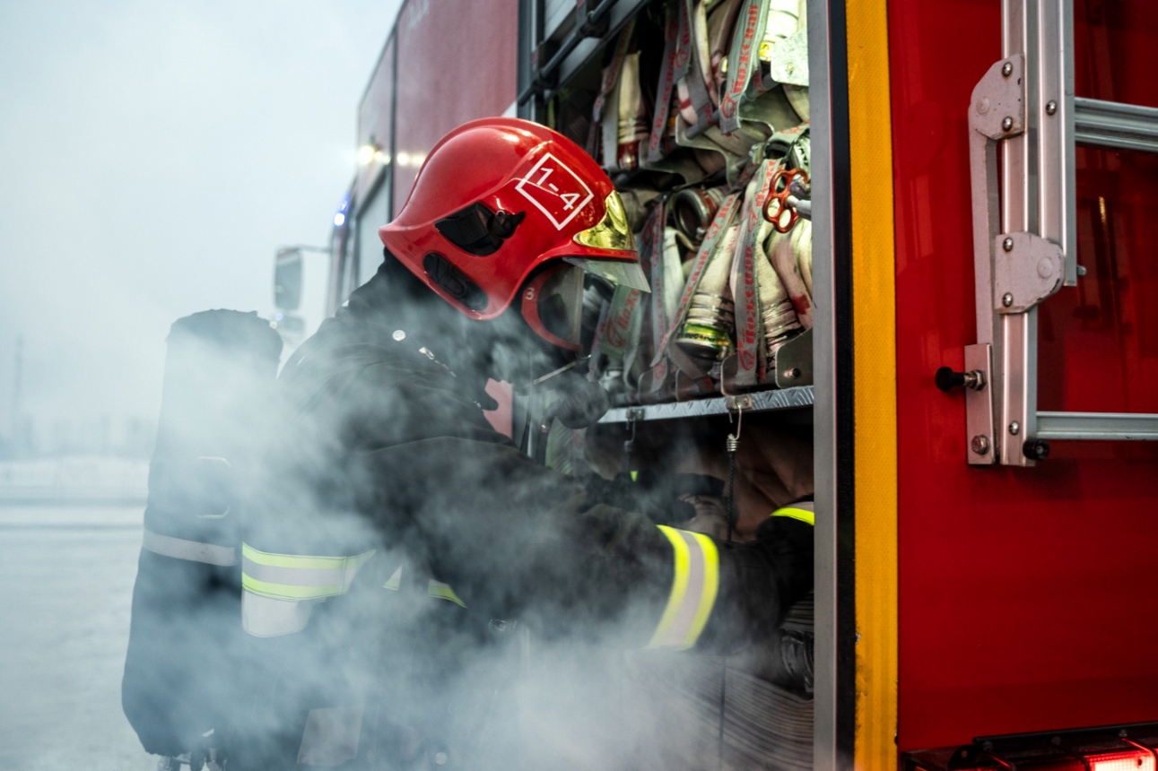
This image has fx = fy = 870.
nearer the camera? the diamond plate shelf or point (1026,227)
Tell me briefly.
=> Point (1026,227), by the look of it.
I'd like the distance from the camera to the red firefighter helmet. Tell me briefly.
=> About 124.1 centimeters.
Along the viewing direction, how far away is point (197,558)? Tell me briefly.
=> About 111.6 centimeters from the camera.
